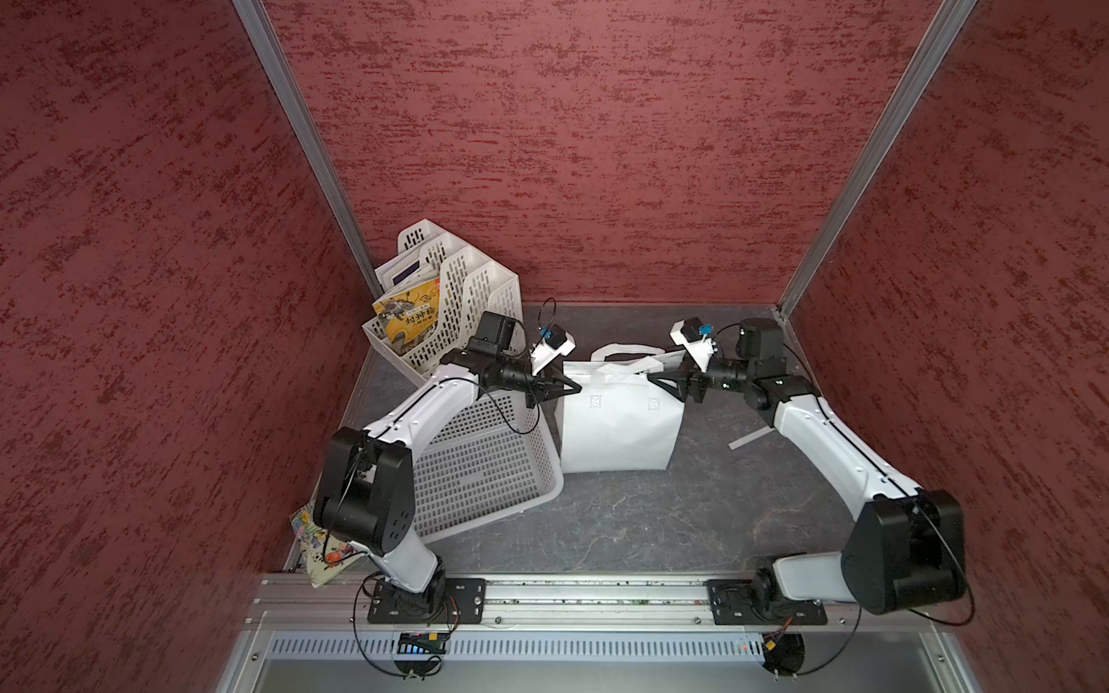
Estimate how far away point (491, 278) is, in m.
0.967
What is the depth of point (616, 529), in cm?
84.0
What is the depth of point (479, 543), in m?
0.821
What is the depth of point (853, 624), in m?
0.711
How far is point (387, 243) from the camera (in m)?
1.100
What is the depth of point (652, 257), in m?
1.139
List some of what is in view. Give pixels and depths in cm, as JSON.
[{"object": "white perforated plastic basket", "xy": [496, 455], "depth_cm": 92.7}, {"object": "yellow illustrated book", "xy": [407, 316], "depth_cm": 98.3}, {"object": "strip of white tape", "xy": [741, 442], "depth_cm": 95.9}, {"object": "white booklet with blue stripe", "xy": [413, 271], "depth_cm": 96.8}, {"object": "aluminium base rail", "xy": [516, 604], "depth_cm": 76.4}]
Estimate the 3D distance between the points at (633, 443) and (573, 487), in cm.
17.4
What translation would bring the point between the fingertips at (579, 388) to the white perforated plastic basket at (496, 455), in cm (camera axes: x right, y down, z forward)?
-18.1, 16.3, 13.3
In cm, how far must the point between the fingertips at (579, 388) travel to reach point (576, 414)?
5.2
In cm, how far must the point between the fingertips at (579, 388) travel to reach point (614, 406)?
7.6
